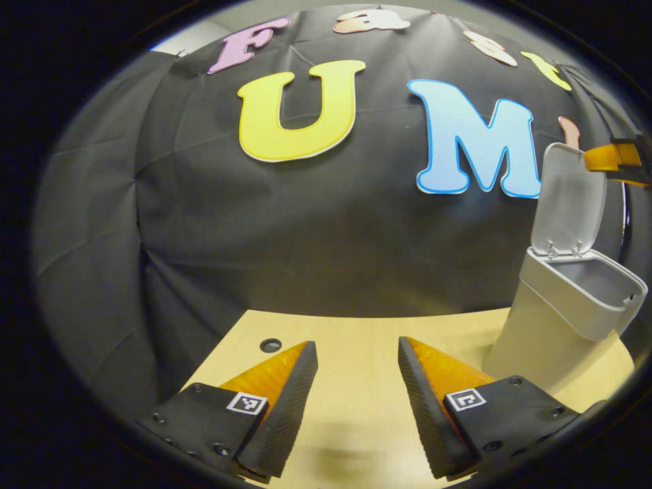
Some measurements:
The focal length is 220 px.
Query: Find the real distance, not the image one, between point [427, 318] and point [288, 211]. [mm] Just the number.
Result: 497
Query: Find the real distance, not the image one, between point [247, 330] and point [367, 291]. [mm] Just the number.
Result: 374
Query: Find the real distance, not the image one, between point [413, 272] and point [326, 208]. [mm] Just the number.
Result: 265
